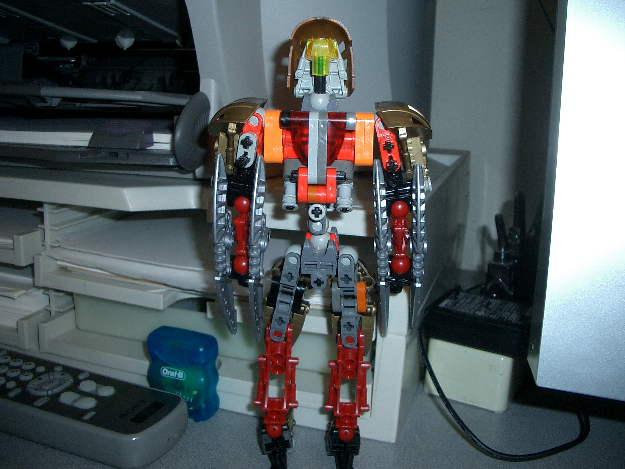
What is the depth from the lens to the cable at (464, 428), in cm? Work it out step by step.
Opposite edges: (418, 339), (588, 434)
Actual size across the line of sight ≈ 11.8 cm
Apparent size = √((588 - 418)² + (434 - 339)²) = 195 px
Focal length ≈ 630 px
Depth = focal length · actual size / apparent size = 630 · 11.8 / 195 = 38.1 cm
